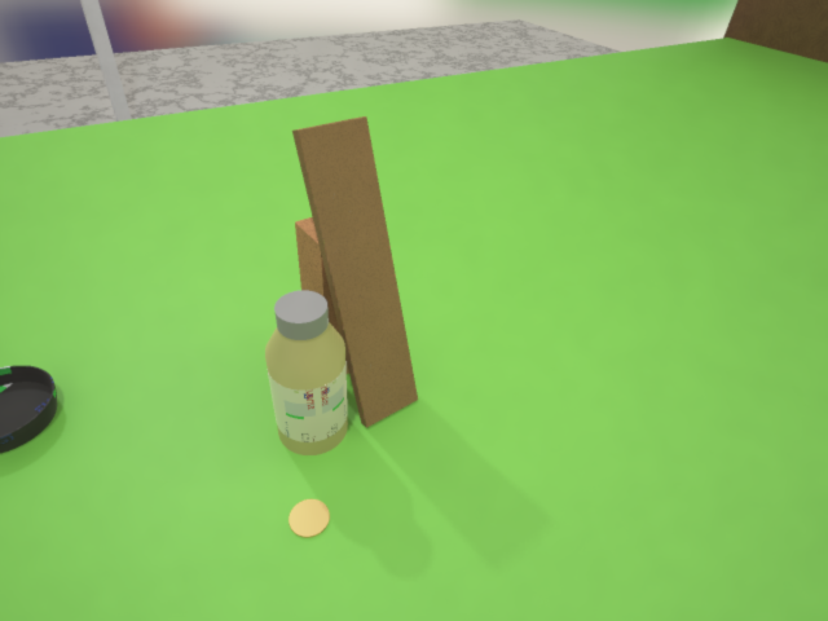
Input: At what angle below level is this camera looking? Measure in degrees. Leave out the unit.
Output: 40
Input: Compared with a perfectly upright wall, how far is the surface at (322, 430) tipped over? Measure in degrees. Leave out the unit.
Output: 0
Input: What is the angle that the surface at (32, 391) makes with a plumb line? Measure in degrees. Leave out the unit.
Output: 90
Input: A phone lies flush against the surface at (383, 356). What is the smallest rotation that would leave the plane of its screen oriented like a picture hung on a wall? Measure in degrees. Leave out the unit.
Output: 21
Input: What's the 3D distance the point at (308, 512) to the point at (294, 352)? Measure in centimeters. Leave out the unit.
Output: 10.1
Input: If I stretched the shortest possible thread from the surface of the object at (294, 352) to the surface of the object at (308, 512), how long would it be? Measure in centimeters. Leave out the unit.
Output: 3.3
